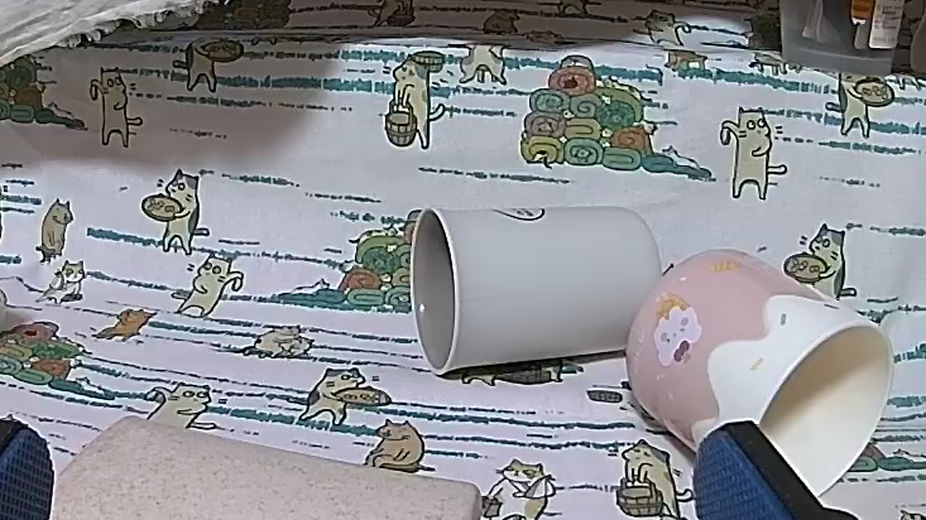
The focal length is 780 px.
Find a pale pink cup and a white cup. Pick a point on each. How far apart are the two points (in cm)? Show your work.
Pale pink cup: pixel (729, 338), depth ≈ 26.1 cm
White cup: pixel (504, 287), depth ≈ 34.3 cm
Offset in the image plane ≈ 7.3 cm
Depth offset = 34.3 − 26.1 = 8.2 cm
Total distance = √(offset in the image plane² + depth offset²) = √(7.3² + 8.2²) = 11.0 cm
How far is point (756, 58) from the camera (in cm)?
40.6
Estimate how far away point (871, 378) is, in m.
0.263
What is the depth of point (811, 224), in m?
0.394
